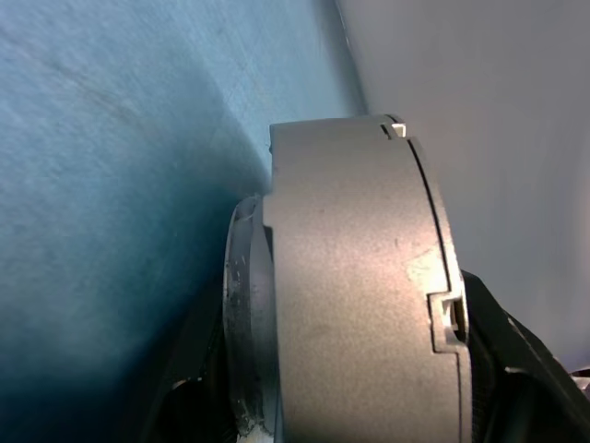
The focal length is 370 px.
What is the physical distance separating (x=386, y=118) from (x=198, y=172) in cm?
5.0

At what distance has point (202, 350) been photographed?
6.6cm

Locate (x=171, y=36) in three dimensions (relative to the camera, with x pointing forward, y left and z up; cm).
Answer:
(9.4, 3.2, 4.8)

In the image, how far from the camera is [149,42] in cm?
8.6

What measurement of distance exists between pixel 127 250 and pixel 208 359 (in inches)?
1.09

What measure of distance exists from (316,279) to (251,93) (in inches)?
3.91

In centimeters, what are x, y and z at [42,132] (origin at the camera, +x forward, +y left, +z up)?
(6.2, 4.3, 1.5)

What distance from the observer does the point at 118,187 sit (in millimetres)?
73

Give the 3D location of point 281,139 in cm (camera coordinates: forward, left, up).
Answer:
(7.8, 0.3, 1.8)

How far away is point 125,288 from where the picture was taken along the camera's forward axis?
0.073 metres

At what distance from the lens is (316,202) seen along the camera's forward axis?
66 mm

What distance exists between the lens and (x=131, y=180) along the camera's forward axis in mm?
76

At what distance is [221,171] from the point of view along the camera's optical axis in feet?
0.359

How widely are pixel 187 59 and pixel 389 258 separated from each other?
7.8 cm

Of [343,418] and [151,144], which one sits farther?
[151,144]

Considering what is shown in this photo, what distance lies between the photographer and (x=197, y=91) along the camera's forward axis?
0.335 feet

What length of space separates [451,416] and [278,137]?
0.061 metres

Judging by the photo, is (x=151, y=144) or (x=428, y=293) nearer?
(x=428, y=293)

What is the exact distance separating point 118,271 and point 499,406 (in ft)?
0.245

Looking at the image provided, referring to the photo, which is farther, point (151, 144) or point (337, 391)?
point (151, 144)

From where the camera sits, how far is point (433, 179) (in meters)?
0.069
